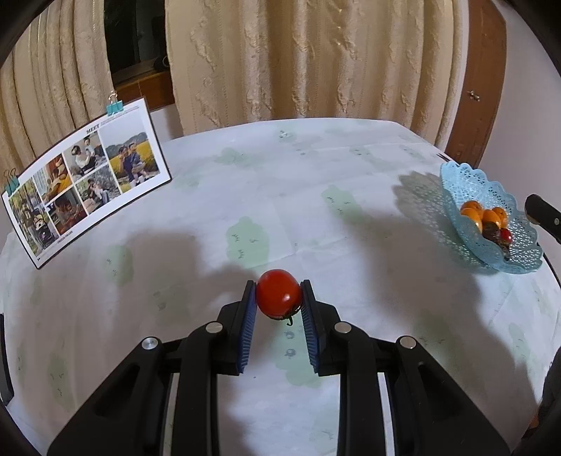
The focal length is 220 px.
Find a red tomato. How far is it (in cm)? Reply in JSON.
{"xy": [279, 292], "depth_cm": 10.5}
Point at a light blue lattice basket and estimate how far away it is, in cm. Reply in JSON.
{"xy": [454, 178], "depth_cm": 24.9}
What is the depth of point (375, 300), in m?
0.167
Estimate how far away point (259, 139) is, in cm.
37.1
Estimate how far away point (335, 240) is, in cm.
21.5
